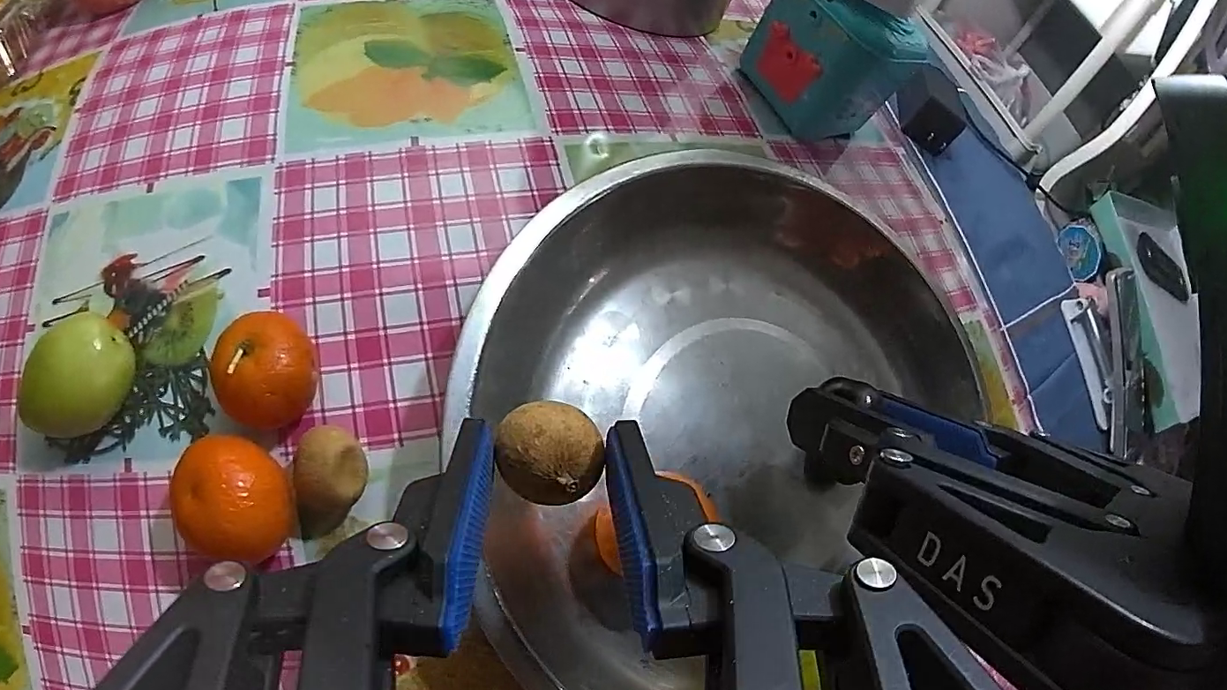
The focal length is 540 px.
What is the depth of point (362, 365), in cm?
17.9
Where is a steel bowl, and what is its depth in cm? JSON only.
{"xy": [677, 293], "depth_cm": 21.5}
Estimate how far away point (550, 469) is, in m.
0.12
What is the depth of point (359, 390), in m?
0.17
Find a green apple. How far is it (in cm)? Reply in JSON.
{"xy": [80, 369], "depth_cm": 12.6}
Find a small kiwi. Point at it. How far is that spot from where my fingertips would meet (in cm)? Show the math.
Where the fingertips would meet: at (542, 432), depth ≈ 13.1 cm
Small kiwi: at (545, 444), depth ≈ 11.7 cm
Forward = object depth - fingertip depth = 11.7 - 13.1 = -1.4 cm
Right of the fingertips ≈ 0.1 cm
Down from the fingertips ≈ -0.1 cm
Distance = sqrt(forward^2 + right^2 + down^2) = sqrt((-1.4)^2 + 0.1^2 + (-0.1)^2) = 1.4 cm
